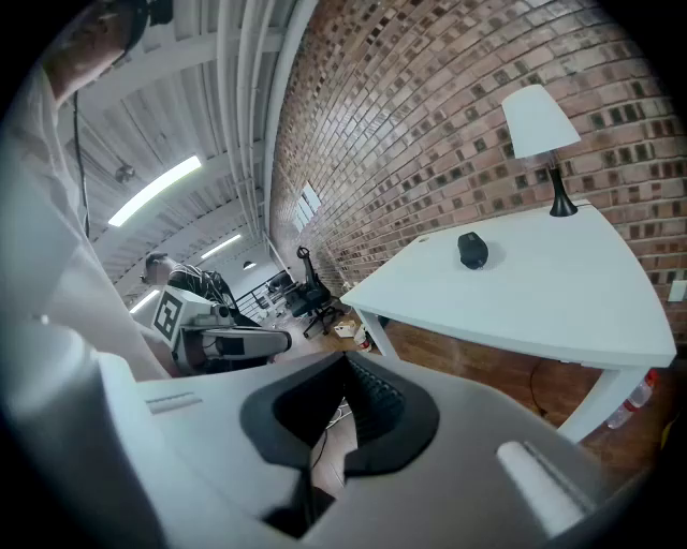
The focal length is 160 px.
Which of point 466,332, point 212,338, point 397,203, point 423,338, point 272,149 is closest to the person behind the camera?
point 212,338

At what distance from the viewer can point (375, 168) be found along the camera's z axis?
0.847 m

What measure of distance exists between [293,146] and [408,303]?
1.732m

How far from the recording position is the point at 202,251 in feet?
11.298

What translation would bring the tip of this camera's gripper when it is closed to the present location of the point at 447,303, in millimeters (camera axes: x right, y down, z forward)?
(212, 10, 189)

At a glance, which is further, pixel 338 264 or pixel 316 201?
pixel 338 264

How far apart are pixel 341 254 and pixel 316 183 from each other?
2.555ft

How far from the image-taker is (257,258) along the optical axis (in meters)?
3.851

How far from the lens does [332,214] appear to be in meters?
1.489

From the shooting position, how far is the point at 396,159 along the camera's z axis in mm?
713

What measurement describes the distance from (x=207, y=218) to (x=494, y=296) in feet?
14.145

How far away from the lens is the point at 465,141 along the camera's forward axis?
0.433 m

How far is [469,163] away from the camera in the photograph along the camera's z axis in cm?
47.5

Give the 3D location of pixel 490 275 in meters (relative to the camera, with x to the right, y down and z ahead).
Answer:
(0.312, 0.005, 0.284)

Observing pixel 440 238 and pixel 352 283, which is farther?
pixel 352 283

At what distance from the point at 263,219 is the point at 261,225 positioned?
17.9cm

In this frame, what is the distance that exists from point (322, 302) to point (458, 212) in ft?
5.679

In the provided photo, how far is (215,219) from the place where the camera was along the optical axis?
295.3cm

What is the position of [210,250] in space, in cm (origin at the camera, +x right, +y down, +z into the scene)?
(-348.9, -58.7, 349.7)

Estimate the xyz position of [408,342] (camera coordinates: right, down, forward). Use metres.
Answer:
(0.489, 0.544, 1.166)

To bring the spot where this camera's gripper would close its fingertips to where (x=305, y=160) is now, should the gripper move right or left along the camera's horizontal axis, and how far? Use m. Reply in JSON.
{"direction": "left", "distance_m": 0.363}

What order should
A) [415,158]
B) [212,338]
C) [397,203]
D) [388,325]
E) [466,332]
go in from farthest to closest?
[388,325] → [397,203] → [415,158] → [466,332] → [212,338]

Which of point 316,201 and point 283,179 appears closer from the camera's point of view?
point 316,201

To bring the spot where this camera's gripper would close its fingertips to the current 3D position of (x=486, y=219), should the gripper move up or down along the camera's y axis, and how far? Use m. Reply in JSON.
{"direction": "up", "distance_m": 0.280}

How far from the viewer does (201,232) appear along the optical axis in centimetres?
291.4

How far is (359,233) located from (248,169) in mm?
2061

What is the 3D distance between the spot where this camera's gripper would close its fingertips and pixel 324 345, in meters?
1.794
